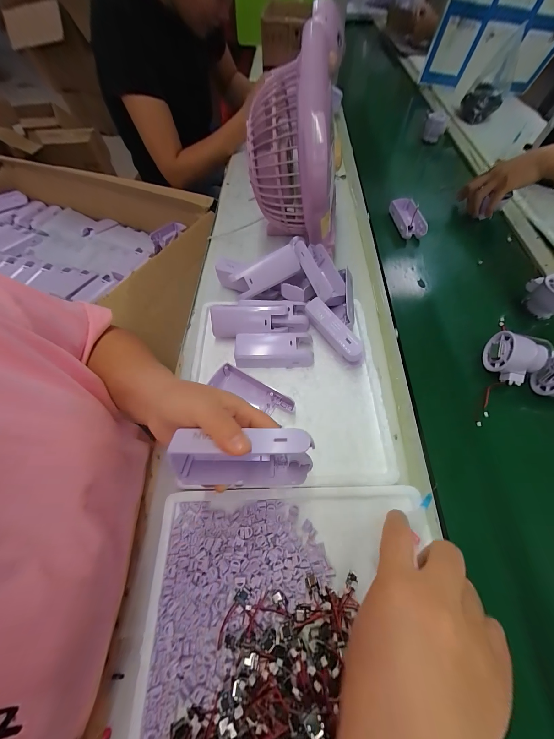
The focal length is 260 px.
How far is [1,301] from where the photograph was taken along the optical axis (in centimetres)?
22.5

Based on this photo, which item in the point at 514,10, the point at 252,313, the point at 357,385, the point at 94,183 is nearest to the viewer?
the point at 357,385

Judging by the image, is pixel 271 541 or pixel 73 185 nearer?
pixel 271 541

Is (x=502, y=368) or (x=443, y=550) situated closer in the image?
(x=443, y=550)

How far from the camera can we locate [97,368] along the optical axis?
0.917 ft

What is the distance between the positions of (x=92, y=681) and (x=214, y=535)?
4.98 inches

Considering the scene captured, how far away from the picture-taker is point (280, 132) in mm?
340

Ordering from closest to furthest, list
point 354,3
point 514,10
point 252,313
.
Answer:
point 252,313, point 514,10, point 354,3

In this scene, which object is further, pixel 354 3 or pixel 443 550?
pixel 354 3

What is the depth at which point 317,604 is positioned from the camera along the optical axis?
237 mm

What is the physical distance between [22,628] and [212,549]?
141mm

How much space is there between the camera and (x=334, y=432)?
32.5 cm

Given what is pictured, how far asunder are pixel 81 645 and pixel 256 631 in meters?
0.13

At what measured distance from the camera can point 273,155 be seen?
0.35 meters

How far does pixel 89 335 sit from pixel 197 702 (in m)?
0.35

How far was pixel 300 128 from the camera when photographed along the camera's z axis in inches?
12.79

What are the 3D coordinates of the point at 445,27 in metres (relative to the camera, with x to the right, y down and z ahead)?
(0.589, -1.197, 0.906)

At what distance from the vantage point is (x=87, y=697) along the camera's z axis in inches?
7.92

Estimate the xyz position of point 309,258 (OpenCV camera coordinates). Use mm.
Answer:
(49, -167, 388)

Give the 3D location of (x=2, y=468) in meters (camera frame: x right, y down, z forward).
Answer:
(-0.176, 0.063, 0.165)

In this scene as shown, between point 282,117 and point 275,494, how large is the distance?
460 millimetres

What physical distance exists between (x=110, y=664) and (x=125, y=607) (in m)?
0.04

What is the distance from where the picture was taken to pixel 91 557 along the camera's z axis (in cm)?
18.8
